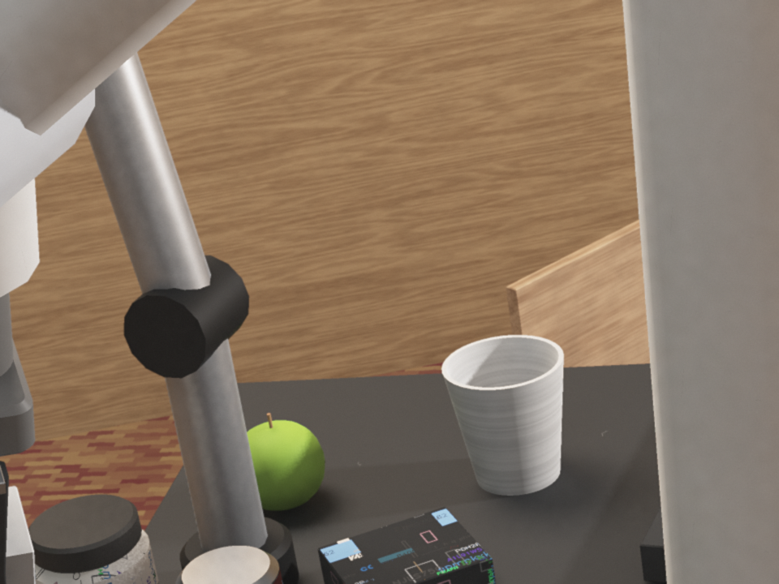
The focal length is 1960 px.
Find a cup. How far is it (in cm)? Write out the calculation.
Location: (512, 415)
Endpoints: (503, 336), (503, 495)
Span in pixels = 495 - 336 = 159 px
True span ~ 10.7 cm
Depth = focal length * true span / span in pixels = 1960 * 10.7 / 159 = 131.9 cm
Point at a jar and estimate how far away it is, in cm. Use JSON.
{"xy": [92, 543], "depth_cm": 100.4}
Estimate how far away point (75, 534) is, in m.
1.016
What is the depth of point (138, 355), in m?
1.141
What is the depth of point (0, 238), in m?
0.753
